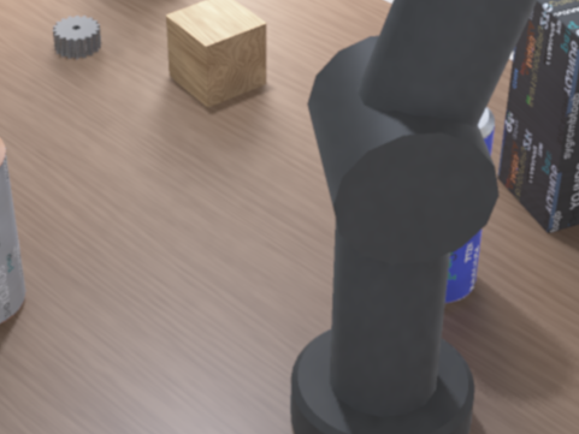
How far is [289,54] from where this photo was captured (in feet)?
3.768

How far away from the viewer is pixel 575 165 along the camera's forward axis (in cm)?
94.4

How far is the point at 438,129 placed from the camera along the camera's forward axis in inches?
25.99

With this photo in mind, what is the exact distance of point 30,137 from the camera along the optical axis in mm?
1057

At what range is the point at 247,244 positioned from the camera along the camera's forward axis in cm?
96.3

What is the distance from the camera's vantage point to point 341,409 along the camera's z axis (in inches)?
31.41

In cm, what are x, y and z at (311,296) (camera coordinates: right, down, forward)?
(1.4, 5.2, 92.3)

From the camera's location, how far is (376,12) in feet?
3.937

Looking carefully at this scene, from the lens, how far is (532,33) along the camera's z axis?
0.925 metres

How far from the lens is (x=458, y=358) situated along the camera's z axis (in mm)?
830

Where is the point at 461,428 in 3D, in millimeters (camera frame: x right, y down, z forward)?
(96, 119, 800)
